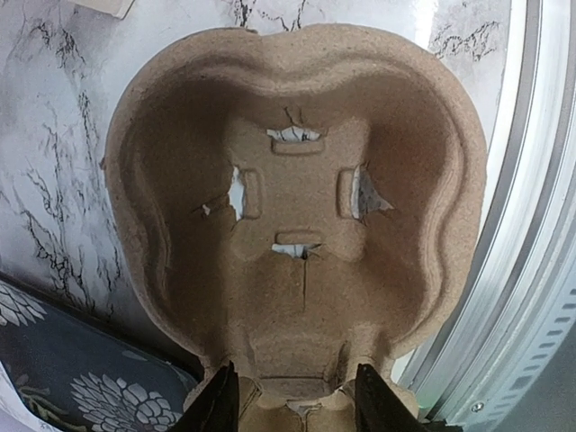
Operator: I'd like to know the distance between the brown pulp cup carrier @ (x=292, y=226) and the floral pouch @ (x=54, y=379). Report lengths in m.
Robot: 0.241
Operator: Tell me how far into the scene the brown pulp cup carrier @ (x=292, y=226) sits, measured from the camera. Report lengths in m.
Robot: 0.121
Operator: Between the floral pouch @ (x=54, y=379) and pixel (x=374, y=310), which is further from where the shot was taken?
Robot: floral pouch @ (x=54, y=379)
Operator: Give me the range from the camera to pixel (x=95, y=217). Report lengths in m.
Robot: 0.127
